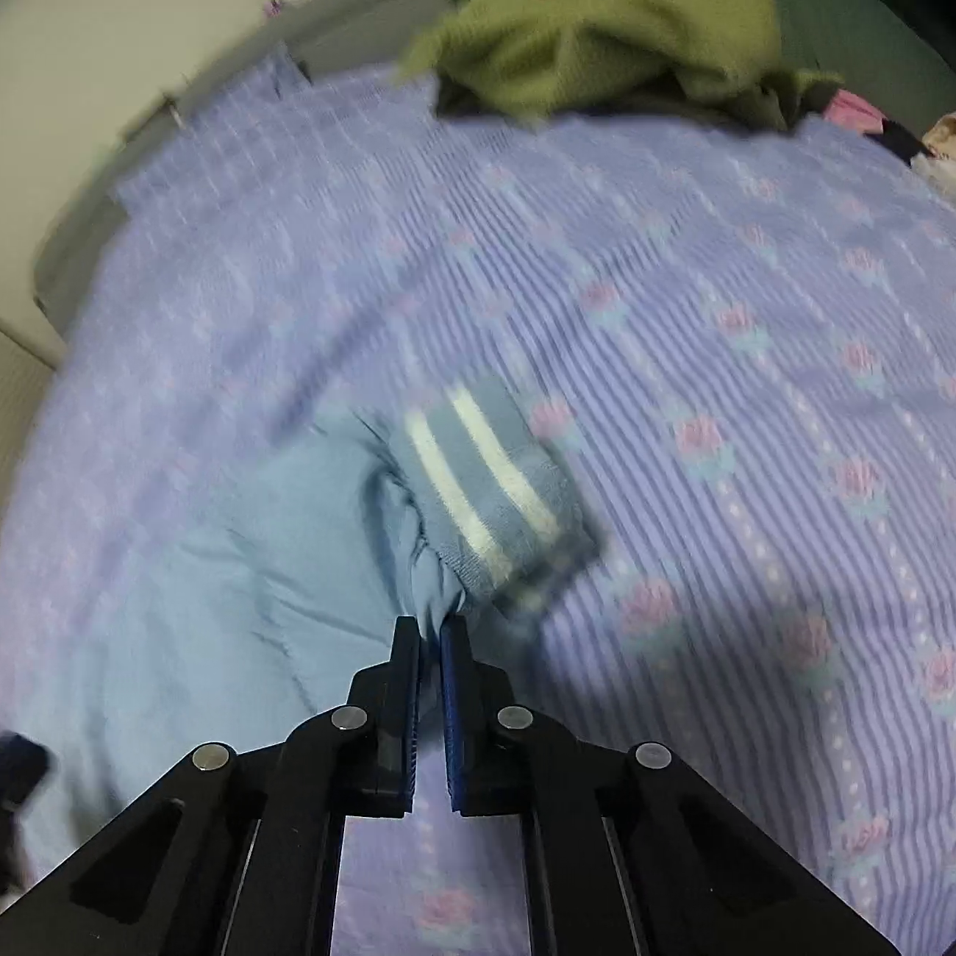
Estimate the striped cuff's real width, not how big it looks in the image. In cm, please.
4.7 centimeters.
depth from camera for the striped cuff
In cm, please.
13.9 centimeters.
